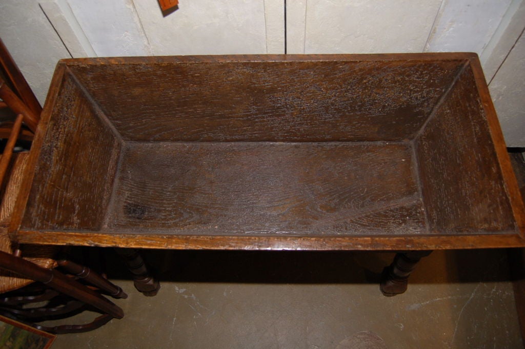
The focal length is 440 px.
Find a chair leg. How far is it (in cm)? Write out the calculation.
Location: (92, 278)
Edge pixels: (58, 260), (127, 297)
Size in pixels = sqrt((127 - 58)^2 + (297 - 260)^2) = 78 px
Actual size ≈ 27.0 cm
Distance from the camera = focal length * actual size / size in pixels = 440 * 27.0 / 78 = 152.3 cm
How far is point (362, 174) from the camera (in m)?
1.71
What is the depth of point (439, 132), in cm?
157.3
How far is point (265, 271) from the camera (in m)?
1.80
